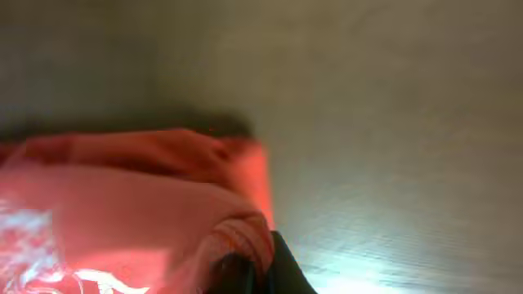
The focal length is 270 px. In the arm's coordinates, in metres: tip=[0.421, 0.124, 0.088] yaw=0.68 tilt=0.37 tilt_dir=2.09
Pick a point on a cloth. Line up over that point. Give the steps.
Cloth: at (131, 205)
Spot straight below the gripper: (251, 185)
Error right in the picture ~ -0.075 m
Error up in the picture ~ -0.007 m
Picture right, in the arm's axes = (cos(yaw), sin(yaw)) = (cos(0.68), sin(0.68)) = (0.778, 0.629)
Picture up, in the arm's axes = (-sin(yaw), cos(yaw)) = (-0.629, 0.778)
Move = error right * picture right + error up * picture up = -0.075 * (0.778, 0.629) + (-0.007) * (-0.629, 0.778) = (-0.054, -0.053) m
Target = tip + move = (0.421, 0.124) + (-0.054, -0.053) = (0.367, 0.071) m
Distance to move = sqrt((-0.054)**2 + (-0.053)**2) = 0.076 m
Lined up before the move (within 0.02 m)? 0.076 >= 0.02, so no
